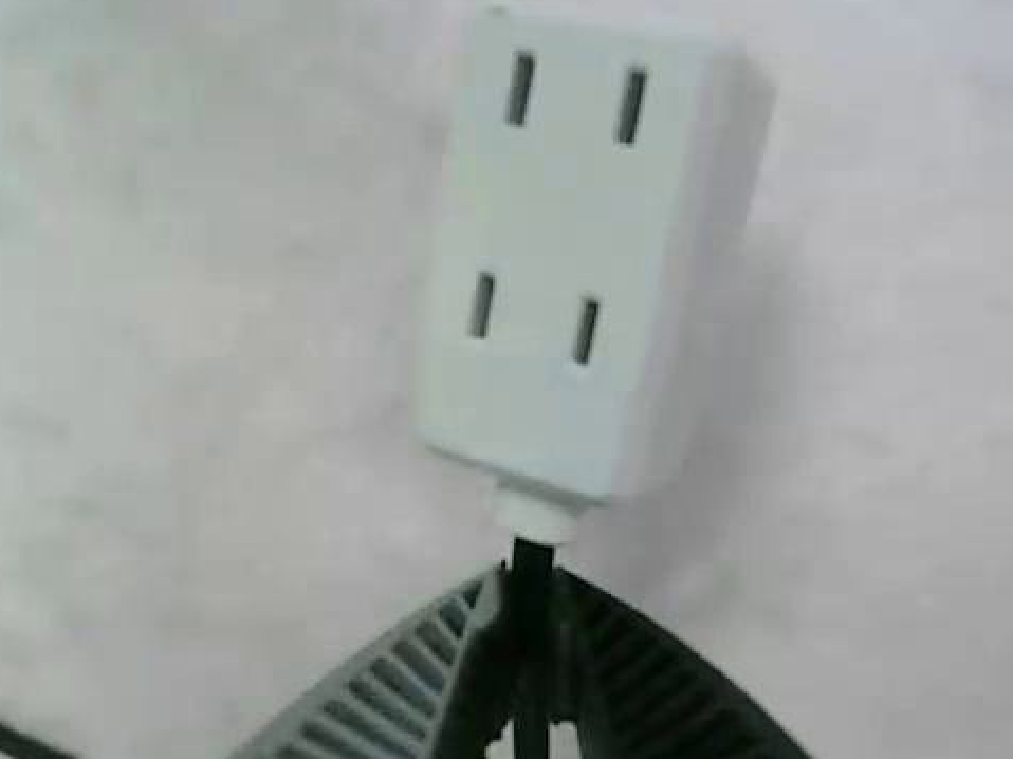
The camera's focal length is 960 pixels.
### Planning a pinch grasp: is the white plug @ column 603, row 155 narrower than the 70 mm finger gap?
Yes

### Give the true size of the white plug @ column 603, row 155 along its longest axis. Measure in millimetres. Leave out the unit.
72

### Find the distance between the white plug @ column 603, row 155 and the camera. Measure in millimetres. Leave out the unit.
116

